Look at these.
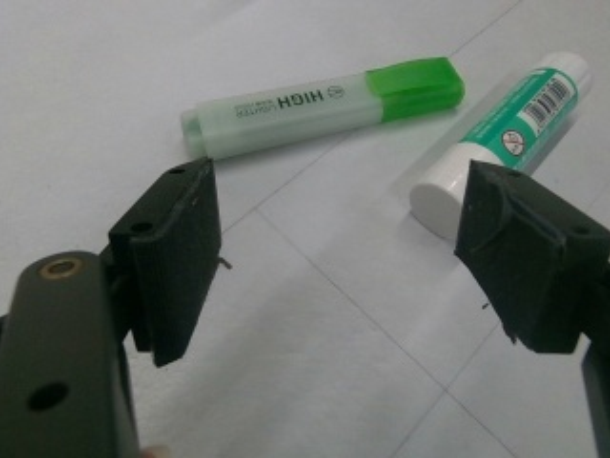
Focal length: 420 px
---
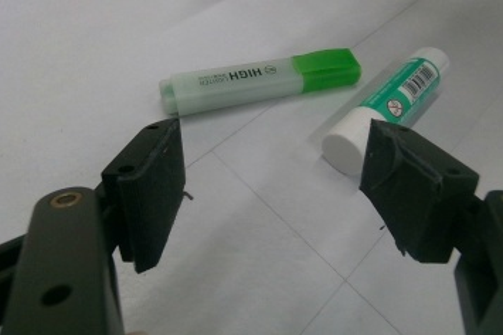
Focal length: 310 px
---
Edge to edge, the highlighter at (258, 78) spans 22 mm.
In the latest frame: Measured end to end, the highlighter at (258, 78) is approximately 119 mm.
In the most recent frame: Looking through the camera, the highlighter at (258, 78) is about 176 mm away.
